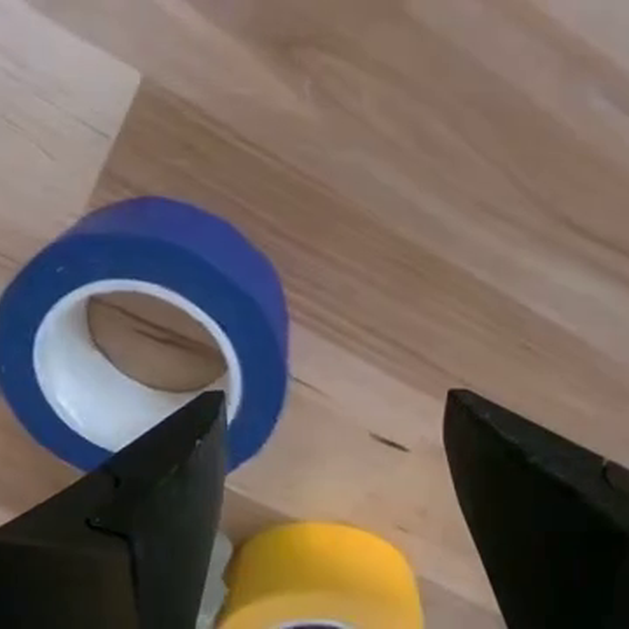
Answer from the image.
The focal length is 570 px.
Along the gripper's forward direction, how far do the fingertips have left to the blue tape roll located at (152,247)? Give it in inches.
That'd be 0.4 in.
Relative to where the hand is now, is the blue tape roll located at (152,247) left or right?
For the blue tape roll located at (152,247), it's left.
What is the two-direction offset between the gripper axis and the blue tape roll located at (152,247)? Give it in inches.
To center the blue tape roll located at (152,247) on the tool axis, the gripper moves 1.4 in to the left and 1.2 in up.
